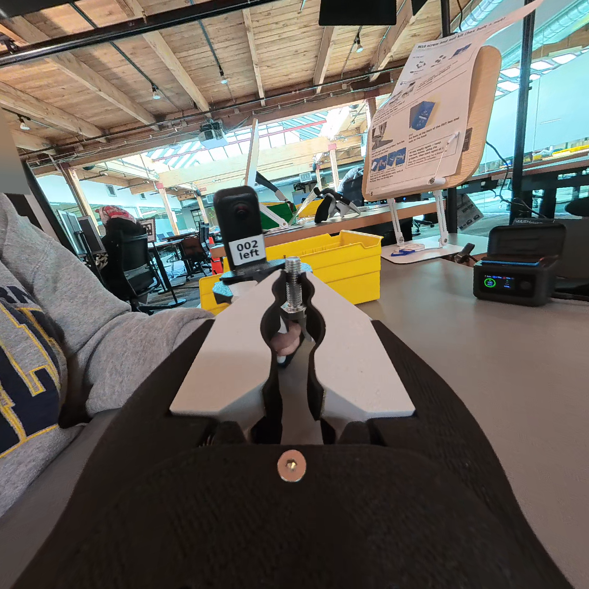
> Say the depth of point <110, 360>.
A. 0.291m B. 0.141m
A. 0.291m
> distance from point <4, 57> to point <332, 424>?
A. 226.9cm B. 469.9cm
B. 469.9cm
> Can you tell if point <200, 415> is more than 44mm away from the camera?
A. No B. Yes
B. Yes
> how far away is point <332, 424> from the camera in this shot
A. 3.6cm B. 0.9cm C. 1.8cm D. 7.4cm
D. 7.4cm
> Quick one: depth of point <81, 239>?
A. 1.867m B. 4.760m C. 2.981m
A. 1.867m
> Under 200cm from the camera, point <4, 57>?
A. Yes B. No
B. No
